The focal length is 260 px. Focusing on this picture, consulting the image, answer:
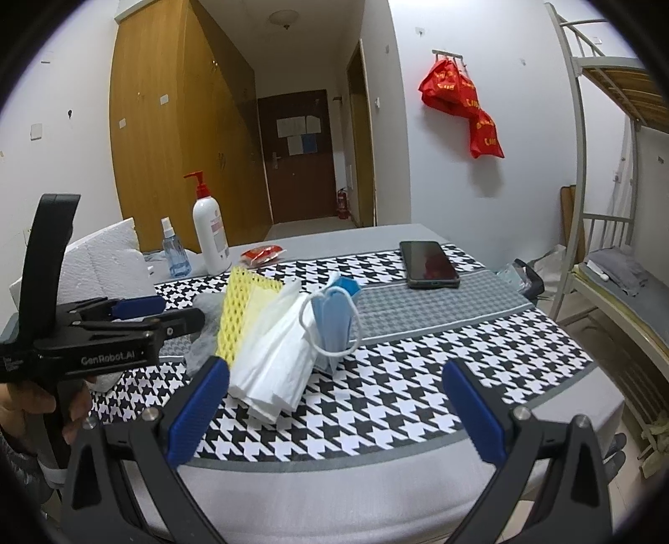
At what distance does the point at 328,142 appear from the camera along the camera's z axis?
343.8 cm

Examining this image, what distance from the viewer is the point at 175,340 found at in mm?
282

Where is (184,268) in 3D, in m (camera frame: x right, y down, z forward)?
(-0.319, -0.035, 0.477)

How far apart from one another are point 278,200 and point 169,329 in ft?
12.964

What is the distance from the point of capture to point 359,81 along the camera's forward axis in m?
2.095

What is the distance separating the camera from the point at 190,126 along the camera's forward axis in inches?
48.24

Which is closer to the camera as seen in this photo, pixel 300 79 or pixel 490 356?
pixel 490 356

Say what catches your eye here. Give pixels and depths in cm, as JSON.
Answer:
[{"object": "blue face mask", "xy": [335, 322], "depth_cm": 19.0}]

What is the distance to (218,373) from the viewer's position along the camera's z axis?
0.099 m

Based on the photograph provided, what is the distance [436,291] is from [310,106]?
3906mm

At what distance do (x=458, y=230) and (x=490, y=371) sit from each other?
142.0cm

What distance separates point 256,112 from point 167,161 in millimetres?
2605

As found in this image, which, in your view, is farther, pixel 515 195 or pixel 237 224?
pixel 237 224

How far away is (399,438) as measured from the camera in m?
0.158

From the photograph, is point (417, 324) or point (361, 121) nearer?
point (417, 324)

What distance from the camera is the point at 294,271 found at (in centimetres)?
43.0

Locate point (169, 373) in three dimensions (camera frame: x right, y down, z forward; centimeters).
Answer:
(-18.4, 9.8, 23.0)

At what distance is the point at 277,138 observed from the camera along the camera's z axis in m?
3.335
